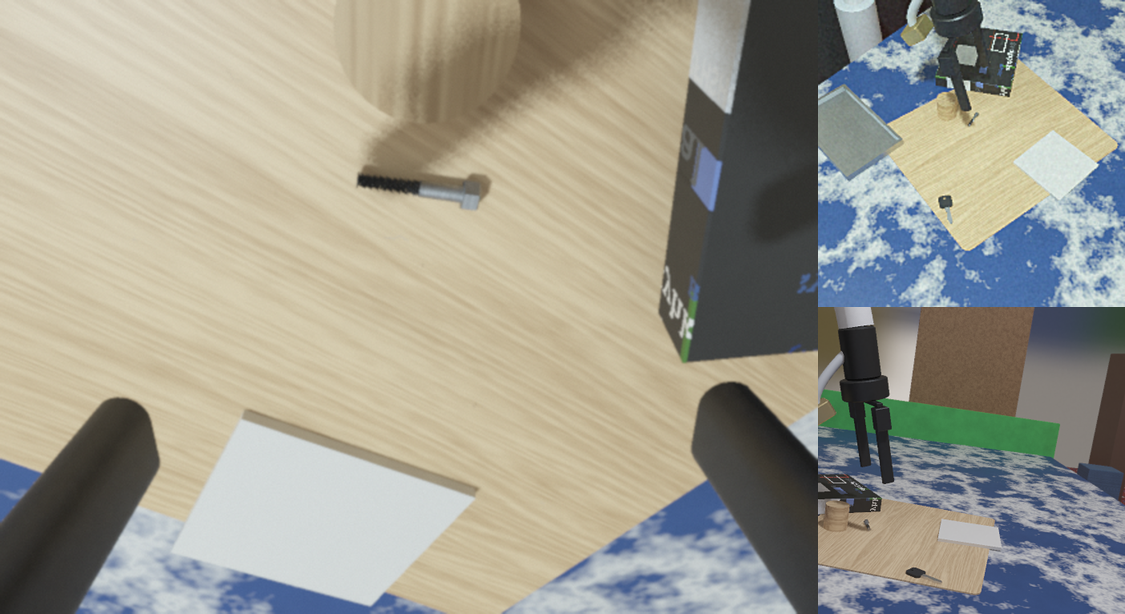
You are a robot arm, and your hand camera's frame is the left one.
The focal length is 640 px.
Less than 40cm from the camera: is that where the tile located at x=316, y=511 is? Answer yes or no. yes
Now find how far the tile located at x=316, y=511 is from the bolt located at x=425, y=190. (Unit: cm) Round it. 16cm
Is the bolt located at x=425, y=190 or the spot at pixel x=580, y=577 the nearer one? the bolt located at x=425, y=190
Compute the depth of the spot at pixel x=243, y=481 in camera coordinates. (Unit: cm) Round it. 26cm
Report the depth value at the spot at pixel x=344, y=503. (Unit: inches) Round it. 11in
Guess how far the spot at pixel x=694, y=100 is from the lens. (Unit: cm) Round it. 16cm
